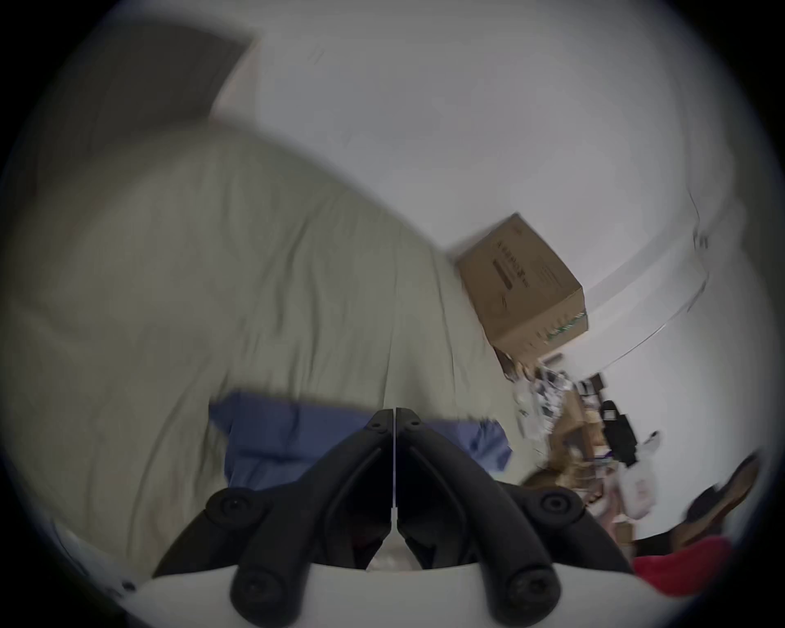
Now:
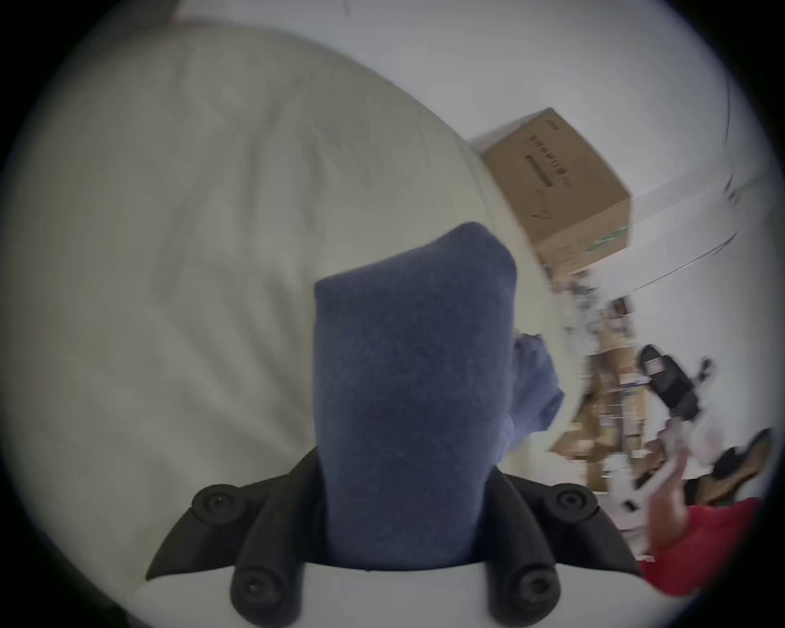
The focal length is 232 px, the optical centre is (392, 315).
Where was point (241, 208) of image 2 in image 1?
[272, 333]
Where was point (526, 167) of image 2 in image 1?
[492, 271]
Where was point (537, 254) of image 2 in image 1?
[494, 348]
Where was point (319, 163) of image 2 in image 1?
[314, 303]
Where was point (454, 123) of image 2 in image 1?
[432, 233]
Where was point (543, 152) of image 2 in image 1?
[507, 256]
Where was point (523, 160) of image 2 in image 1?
[490, 264]
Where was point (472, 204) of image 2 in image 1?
[427, 316]
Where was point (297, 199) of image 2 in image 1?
[300, 329]
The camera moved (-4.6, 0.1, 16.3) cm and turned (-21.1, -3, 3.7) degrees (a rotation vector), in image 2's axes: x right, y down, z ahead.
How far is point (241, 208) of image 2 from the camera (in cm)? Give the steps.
Same point in image 1: (272, 333)
Lens distortion: too large to triangulate
Estimated depth: about 12.9 cm
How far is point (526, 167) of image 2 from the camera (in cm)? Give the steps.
Same point in image 1: (492, 271)
Lens distortion: too large to triangulate
Estimated depth: about 79.5 cm
